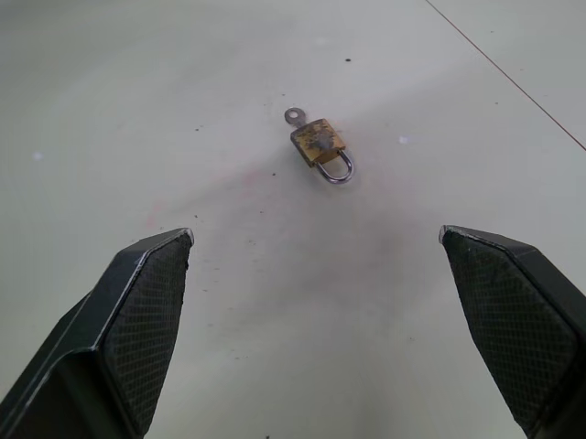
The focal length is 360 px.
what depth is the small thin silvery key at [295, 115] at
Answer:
about 21.3 centimeters
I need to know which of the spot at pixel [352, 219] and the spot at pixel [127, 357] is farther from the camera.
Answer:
the spot at pixel [352, 219]
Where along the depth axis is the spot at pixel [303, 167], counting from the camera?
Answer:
about 19.7 centimeters
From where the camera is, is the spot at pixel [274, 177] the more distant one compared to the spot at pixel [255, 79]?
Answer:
no
